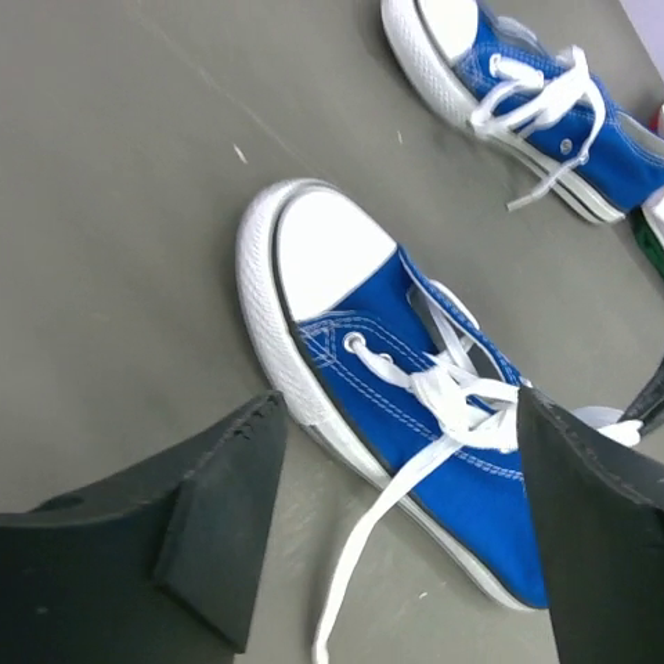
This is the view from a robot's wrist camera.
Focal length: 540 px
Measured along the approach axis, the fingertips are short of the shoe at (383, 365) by 61 millimeters.
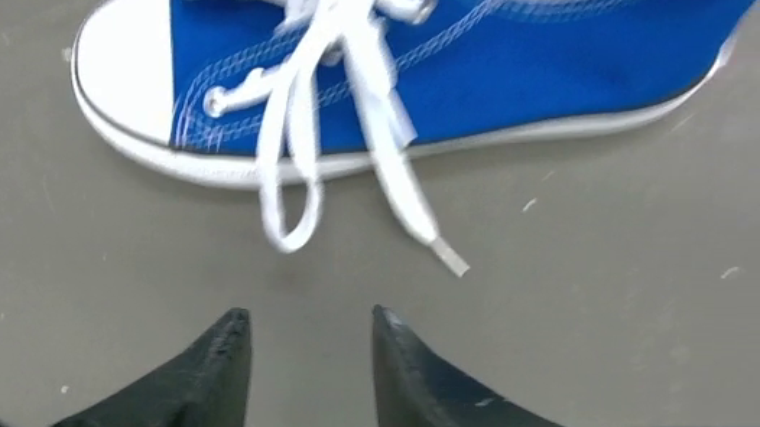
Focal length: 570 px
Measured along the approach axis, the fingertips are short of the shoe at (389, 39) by 104 millimeters.
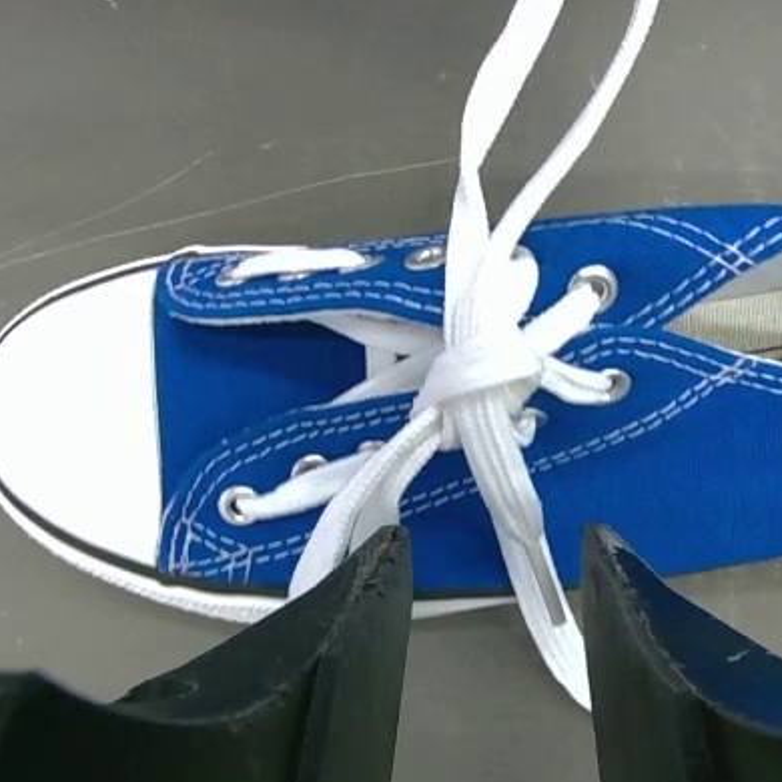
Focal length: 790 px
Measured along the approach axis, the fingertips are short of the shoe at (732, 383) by 30 millimeters.
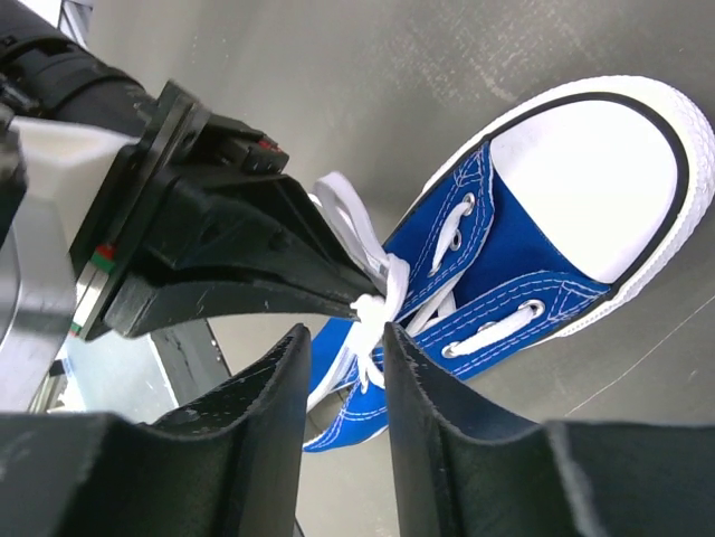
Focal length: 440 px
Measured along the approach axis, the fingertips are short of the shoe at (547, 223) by 32 millimeters.
